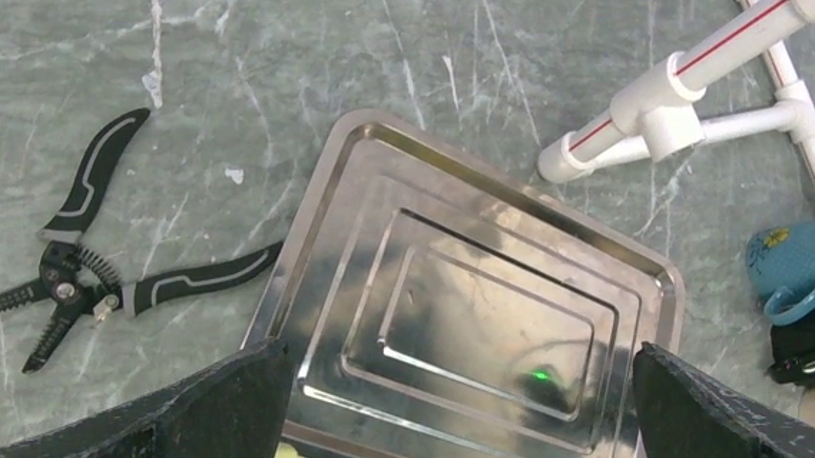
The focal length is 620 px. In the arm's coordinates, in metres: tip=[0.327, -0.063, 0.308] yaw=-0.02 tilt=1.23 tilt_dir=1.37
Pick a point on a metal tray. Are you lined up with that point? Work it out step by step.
Metal tray: pixel (461, 305)
Going straight down, the gripper lands at: (269, 426)
Gap right in the image ≈ 0.133 m
Gap up in the image ≈ 0.098 m
Image right, in the arm's axes = (cos(yaw), sin(yaw)) = (cos(-0.02), sin(-0.02)) = (1.000, -0.020)
Image up, in the arm's axes = (-sin(yaw), cos(yaw)) = (0.020, 1.000)
Move = gap right × image right + gap up × image up = 0.133 × (1.000, -0.020) + 0.098 × (0.020, 1.000) = (0.135, 0.095) m
Goal = tip + move = (0.327, -0.063) + (0.135, 0.095) = (0.462, 0.032) m
Length of the move = √(0.135² + 0.095²) = 0.165 m
Lined up (within 0.02 m)? 0.165 ≥ 0.02, so no
